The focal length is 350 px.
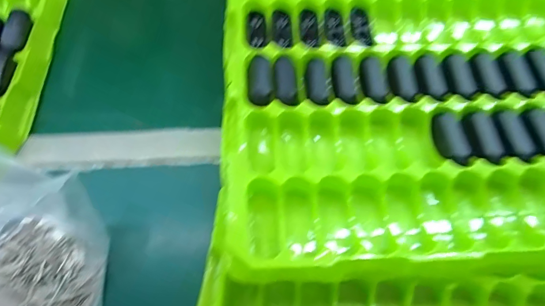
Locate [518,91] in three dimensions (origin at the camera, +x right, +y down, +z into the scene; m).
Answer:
(0.256, -0.064, 0.360)

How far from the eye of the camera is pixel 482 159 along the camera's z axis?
0.321m

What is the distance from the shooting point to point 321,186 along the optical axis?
1.043ft

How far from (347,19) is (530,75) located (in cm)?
20.4

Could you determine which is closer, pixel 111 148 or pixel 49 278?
pixel 49 278

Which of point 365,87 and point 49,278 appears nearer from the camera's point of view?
point 49,278

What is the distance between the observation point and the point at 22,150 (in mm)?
377

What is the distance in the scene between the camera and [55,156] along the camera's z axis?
388 millimetres

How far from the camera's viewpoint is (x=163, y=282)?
1.180 feet

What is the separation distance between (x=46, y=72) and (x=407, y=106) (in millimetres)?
435

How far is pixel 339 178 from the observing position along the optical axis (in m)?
0.319

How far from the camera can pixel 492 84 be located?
0.365 m

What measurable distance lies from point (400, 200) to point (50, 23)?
502mm

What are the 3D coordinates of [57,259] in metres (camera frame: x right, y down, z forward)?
(-0.192, 0.095, 0.318)

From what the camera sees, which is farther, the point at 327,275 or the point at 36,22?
the point at 36,22

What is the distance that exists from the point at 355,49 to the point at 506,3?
0.202 m

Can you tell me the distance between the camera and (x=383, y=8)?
41.4cm

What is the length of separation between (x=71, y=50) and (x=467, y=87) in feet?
1.617

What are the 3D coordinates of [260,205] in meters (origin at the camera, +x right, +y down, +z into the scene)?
(-0.011, 0.046, 0.305)

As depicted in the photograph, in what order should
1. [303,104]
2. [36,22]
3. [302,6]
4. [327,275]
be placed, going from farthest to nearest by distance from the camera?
[36,22] > [302,6] > [303,104] > [327,275]

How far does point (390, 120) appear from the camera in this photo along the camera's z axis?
360 mm

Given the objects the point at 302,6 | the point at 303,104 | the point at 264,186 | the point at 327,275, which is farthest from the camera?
the point at 302,6

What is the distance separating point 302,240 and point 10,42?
1.374 ft
